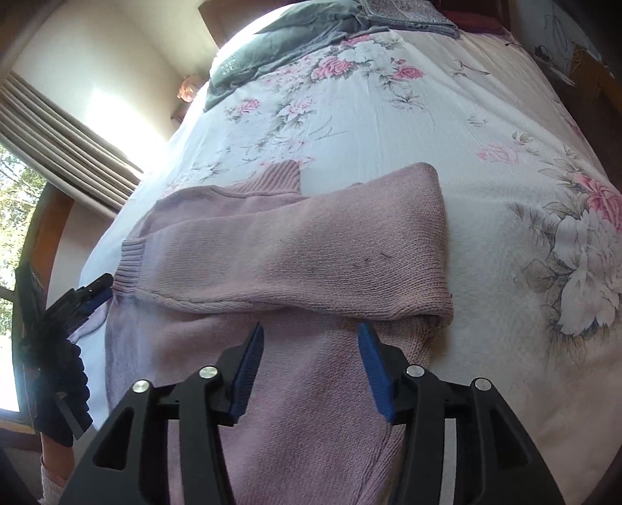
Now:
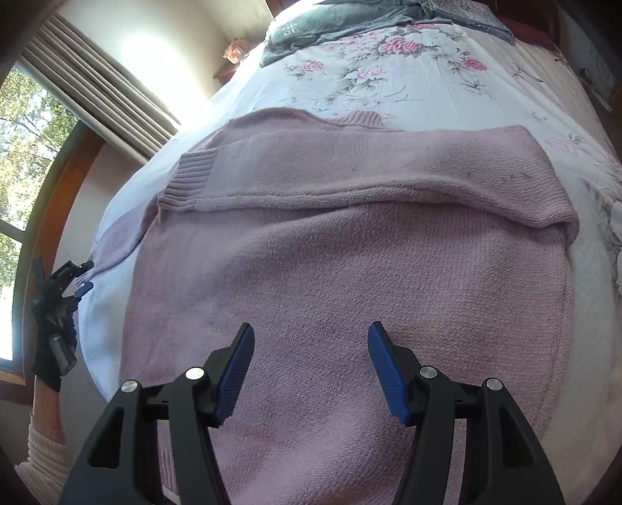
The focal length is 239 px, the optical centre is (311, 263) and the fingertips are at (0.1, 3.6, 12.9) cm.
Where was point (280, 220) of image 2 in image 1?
[183, 319]
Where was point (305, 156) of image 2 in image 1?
[196, 253]
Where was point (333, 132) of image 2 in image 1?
[224, 218]
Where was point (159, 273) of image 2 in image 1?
[122, 351]
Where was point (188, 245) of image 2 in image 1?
[136, 329]
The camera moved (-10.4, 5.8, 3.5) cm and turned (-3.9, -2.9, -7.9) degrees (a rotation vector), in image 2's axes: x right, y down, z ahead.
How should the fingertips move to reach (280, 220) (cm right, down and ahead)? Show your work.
In image 1: (183, 319)
Lens distortion: too large to triangulate
Depth: about 18.4 cm
Right of the camera = (x - centre x) * depth / focal length = (280 - 311) * 18.4 / 239 = -2.4 cm
Down from the camera = (y - centre y) * depth / focal length = (220 - 263) * 18.4 / 239 = -3.3 cm
Offset = (right, down, depth) - fingertips = (-2.4, -3.3, 18.4) - (0.1, 3.6, 12.9) = (-2.5, -6.9, 5.5) cm
If I closed now, would that point be between the fingertips? no
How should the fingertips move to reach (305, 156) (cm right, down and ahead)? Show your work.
In image 1: (196, 253)
Lens distortion: too large to triangulate
Depth: about 20.7 cm
Right of the camera: about -0.6 cm
Down from the camera: about -10.1 cm
Offset = (right, down, depth) - fingertips = (-0.6, -10.1, 20.7) - (0.1, 3.6, 12.9) = (-0.7, -13.7, 7.8) cm
If I closed now, would that point be between the fingertips? no
